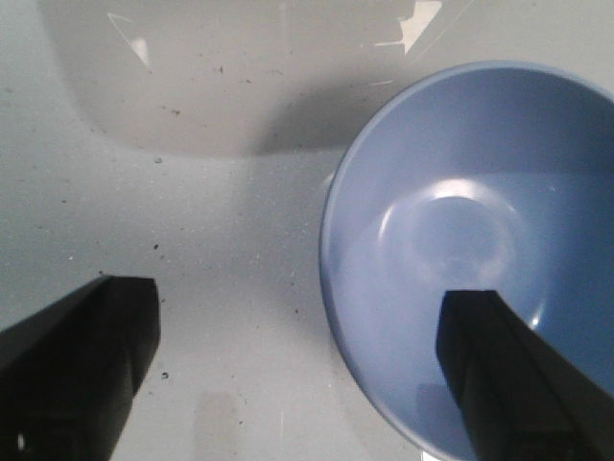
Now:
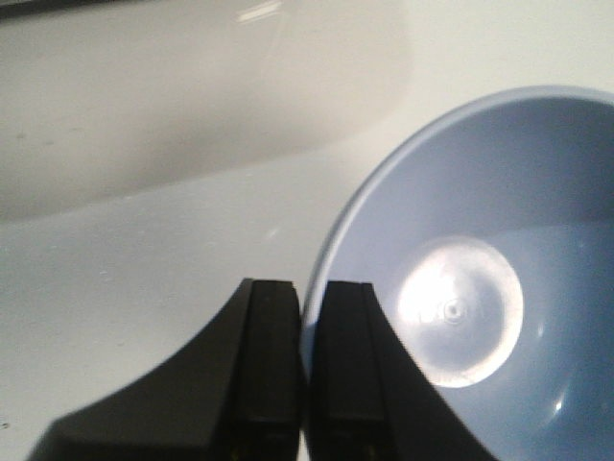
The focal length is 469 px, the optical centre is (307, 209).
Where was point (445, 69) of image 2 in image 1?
out of view
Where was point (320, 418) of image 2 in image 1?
on the gripper
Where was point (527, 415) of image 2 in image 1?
out of view
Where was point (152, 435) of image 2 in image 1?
on the gripper
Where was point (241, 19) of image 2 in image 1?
out of view
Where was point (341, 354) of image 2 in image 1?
on the gripper
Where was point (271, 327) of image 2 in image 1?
on the gripper
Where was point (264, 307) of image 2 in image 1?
on the gripper
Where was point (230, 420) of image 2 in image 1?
on the gripper
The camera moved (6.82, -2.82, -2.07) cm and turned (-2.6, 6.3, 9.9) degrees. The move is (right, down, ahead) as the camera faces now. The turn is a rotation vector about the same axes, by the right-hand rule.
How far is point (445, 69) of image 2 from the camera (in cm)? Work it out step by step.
Same point in image 1: out of view, so can't triangulate
Estimated depth ~ 27.2 cm
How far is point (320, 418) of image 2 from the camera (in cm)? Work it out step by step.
Same point in image 1: it moves with the camera, so can't triangulate
Estimated depth ~ 7.4 cm
